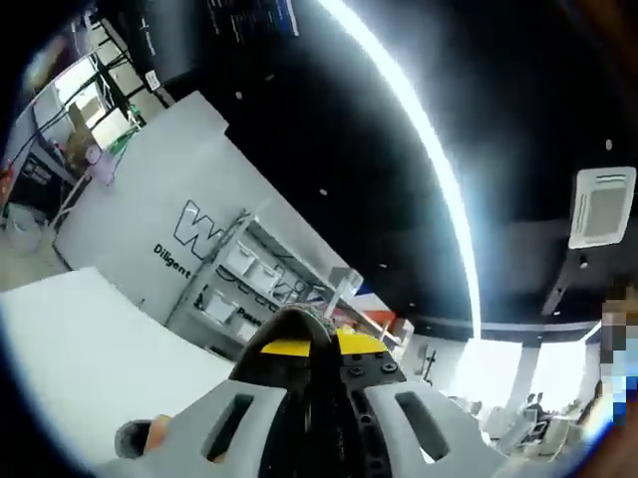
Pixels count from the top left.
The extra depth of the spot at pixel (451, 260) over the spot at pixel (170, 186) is 0.85 m.
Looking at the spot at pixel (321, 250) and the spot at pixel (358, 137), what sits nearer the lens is the spot at pixel (358, 137).
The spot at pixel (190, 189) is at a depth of 2.09 m.
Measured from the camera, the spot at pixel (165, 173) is 1.83 m away.
